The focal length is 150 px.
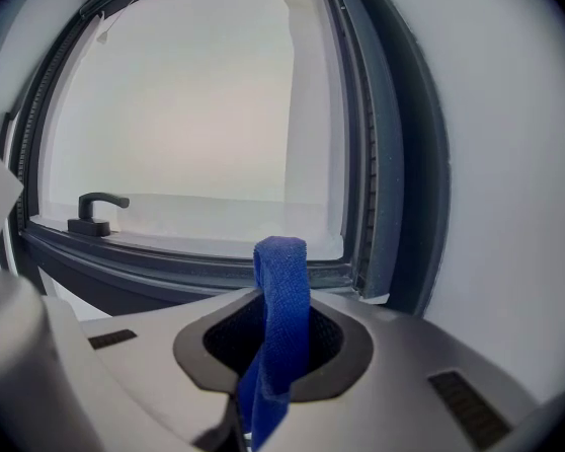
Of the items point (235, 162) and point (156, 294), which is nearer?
point (156, 294)

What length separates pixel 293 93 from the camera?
0.16m

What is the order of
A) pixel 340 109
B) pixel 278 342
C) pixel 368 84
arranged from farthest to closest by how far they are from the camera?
pixel 340 109, pixel 368 84, pixel 278 342

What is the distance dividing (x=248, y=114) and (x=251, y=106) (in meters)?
0.01

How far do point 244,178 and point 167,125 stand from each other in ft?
0.46

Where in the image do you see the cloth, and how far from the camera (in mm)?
[281, 266], 85 mm

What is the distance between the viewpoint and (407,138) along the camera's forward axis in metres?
0.10

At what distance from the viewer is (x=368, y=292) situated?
121 mm

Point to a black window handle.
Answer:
[86,207]

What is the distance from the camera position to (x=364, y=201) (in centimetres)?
12.4

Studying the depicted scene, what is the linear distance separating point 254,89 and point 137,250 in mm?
243

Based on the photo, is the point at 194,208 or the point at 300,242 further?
the point at 194,208

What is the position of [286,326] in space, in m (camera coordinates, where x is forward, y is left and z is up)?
(0.077, -0.002, -0.056)

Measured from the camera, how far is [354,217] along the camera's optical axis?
0.458ft

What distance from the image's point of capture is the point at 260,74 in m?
0.15

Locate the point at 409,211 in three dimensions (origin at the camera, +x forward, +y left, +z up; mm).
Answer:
(108, -108, 11)

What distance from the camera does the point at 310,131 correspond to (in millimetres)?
166

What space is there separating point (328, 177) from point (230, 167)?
4.74 inches

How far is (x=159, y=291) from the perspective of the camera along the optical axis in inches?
4.49
